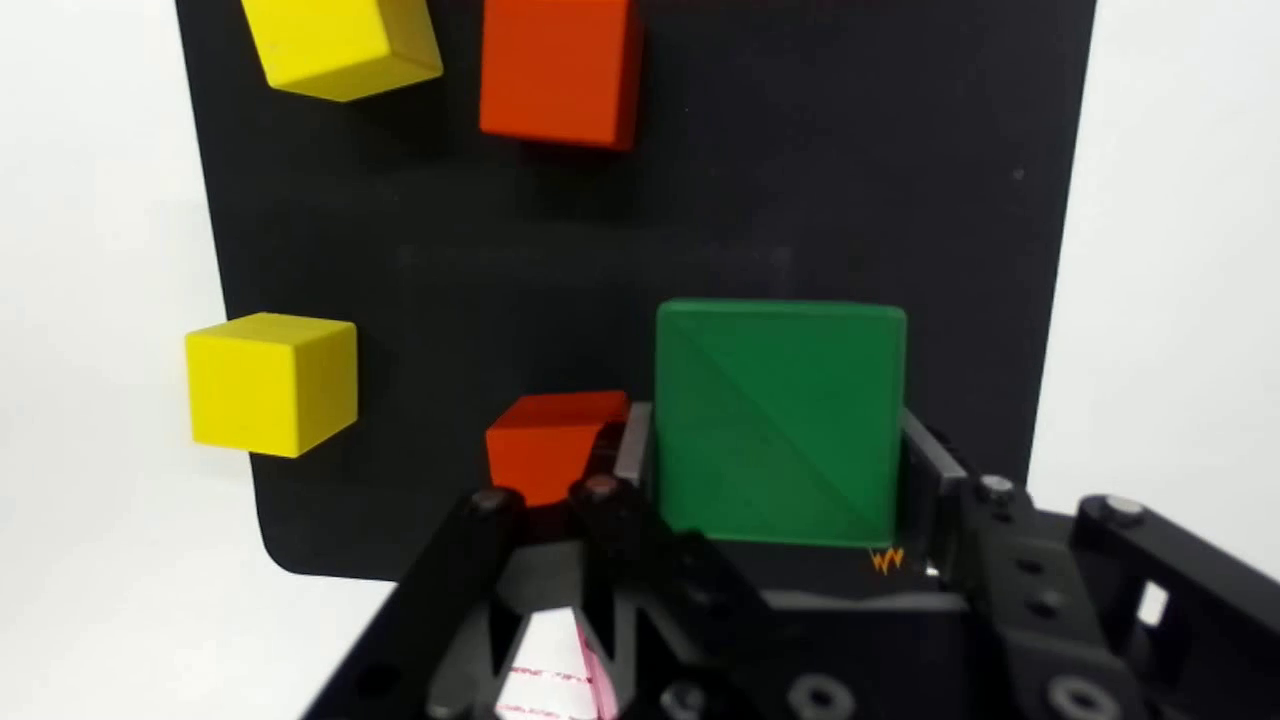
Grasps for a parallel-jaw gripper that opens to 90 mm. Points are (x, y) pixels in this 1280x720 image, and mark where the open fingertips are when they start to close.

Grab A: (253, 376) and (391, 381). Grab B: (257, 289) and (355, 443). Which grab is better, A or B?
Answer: B

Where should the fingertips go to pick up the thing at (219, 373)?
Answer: [[264, 275], [293, 463]]

